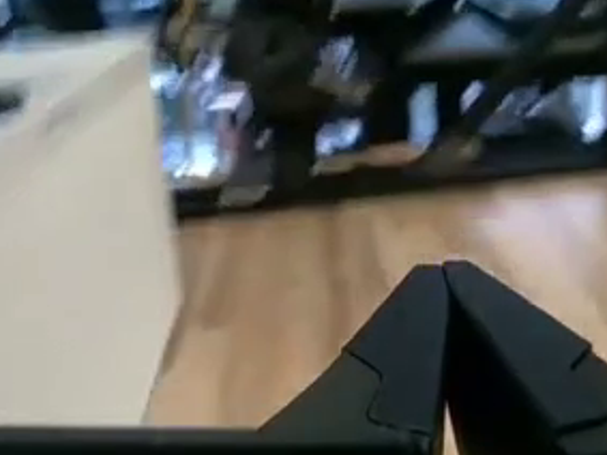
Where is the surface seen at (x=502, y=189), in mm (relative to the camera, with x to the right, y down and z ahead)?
(226, -43, 768)

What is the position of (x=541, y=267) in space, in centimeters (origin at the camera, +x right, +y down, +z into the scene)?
(20.6, 3.4, 58.8)

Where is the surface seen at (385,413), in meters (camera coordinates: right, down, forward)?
(0.007, 0.016, 0.063)

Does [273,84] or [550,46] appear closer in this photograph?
[273,84]

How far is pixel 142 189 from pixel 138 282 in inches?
2.44

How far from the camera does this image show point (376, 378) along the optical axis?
0.227ft

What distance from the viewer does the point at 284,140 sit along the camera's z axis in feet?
2.50

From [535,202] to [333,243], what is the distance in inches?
8.73

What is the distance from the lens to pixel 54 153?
325 millimetres

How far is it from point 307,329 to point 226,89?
0.674 feet

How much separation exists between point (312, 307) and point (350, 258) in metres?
0.09

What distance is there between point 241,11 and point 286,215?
10.25 inches

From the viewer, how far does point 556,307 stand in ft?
1.73

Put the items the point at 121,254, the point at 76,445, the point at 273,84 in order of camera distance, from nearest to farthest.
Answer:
the point at 76,445
the point at 121,254
the point at 273,84

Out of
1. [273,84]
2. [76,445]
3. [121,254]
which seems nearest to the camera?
[76,445]

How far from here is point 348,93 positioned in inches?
23.05

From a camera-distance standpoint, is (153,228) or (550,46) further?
(550,46)

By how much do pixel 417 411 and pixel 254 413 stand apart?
41.5cm

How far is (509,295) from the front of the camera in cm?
9.0

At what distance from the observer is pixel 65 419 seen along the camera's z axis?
342mm

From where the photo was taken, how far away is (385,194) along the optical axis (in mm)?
797

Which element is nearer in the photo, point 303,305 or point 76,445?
point 76,445

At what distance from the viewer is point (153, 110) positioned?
51.9cm
